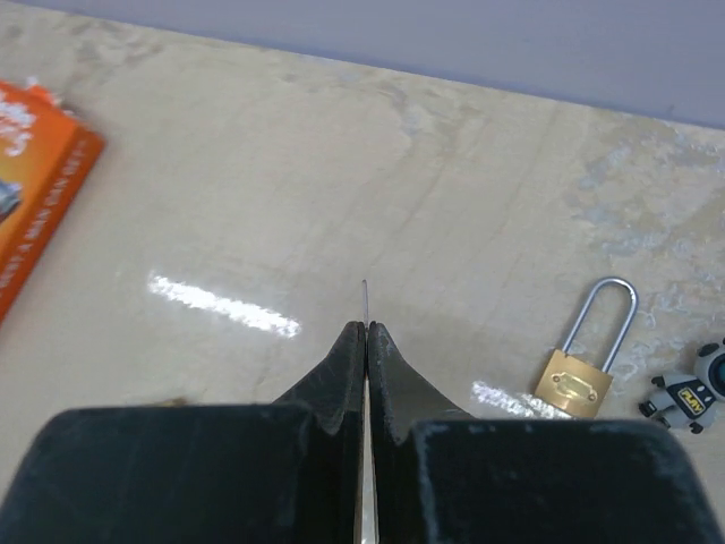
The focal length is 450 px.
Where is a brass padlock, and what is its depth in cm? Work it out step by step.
Pixel: (572, 385)
Edges: (562, 409), (623, 280)
Apparent size = √((623 − 562)² + (409 − 280)²) = 143 px
Physical size ≈ 7.4 cm
Distance from the camera = focal length × physical size ÷ apparent size = 450 × 7.4 ÷ 143 = 23.3 cm
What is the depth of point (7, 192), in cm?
27.2
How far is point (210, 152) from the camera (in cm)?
28.1
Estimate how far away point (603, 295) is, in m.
0.23
